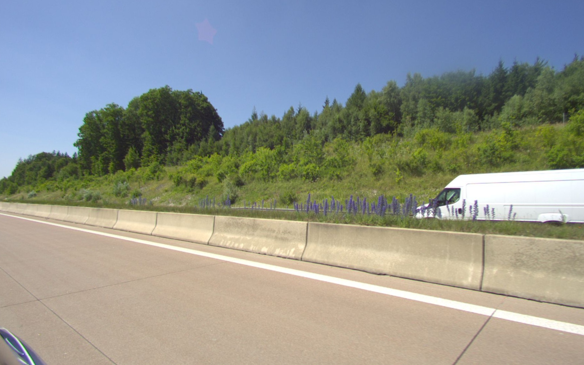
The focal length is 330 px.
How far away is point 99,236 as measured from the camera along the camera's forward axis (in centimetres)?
1178

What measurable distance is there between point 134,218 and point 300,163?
4143cm

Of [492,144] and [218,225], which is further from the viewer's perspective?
[492,144]

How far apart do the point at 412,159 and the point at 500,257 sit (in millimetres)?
32411

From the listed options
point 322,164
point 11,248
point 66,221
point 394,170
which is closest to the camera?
point 11,248

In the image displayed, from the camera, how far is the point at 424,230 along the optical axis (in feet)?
18.9

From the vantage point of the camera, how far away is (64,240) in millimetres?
11083

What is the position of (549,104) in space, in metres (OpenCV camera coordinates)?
(36.87, -10.80, 48.05)

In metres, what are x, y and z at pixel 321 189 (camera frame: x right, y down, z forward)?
(3.59, 0.79, 40.72)

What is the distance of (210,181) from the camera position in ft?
202

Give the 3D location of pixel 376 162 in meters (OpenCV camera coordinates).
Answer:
(9.91, -2.23, 39.25)

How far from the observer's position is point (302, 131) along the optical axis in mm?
77871

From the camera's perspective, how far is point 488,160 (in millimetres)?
31115

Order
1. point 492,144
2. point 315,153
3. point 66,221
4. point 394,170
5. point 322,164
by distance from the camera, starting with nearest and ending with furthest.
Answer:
point 66,221, point 492,144, point 394,170, point 322,164, point 315,153

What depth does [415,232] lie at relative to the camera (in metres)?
5.80

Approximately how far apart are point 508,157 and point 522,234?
30.6 m

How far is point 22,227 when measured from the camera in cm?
1575

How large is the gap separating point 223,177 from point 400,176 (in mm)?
31446

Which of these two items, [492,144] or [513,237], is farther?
[492,144]

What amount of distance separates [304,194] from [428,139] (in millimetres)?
16733

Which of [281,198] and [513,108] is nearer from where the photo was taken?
[281,198]

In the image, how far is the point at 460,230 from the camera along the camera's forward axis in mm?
5325

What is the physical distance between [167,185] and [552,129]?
6769 centimetres
